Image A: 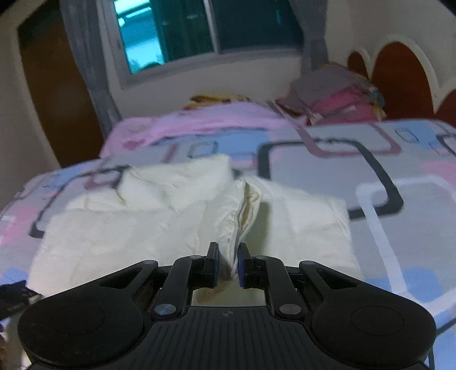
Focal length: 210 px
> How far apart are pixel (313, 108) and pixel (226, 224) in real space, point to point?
121.1 cm
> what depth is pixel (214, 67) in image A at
150.4 cm
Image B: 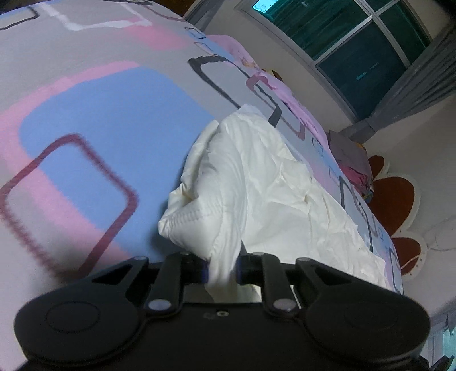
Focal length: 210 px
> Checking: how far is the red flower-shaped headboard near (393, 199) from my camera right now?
133.9 cm
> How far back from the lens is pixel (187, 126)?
27.6 cm
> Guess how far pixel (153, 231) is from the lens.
17.8 cm
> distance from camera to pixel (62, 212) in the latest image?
13.1 cm
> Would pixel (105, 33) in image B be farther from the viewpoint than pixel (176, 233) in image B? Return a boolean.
true
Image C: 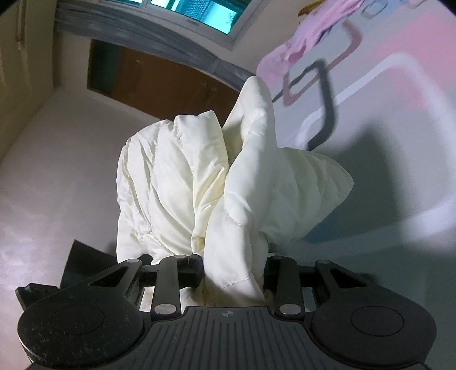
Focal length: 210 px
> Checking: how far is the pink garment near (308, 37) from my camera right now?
47.7 cm
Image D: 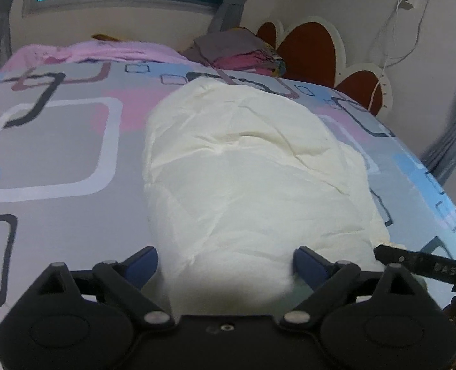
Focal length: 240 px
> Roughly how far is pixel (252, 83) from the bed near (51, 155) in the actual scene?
54.9 cm
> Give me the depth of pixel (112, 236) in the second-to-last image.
176.7 cm
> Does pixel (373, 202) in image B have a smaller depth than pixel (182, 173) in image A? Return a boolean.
false
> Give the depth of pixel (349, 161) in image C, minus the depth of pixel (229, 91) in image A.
-139.7 cm
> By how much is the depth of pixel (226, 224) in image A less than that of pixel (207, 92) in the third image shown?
179.1 cm
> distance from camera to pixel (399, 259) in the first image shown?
19.1 cm
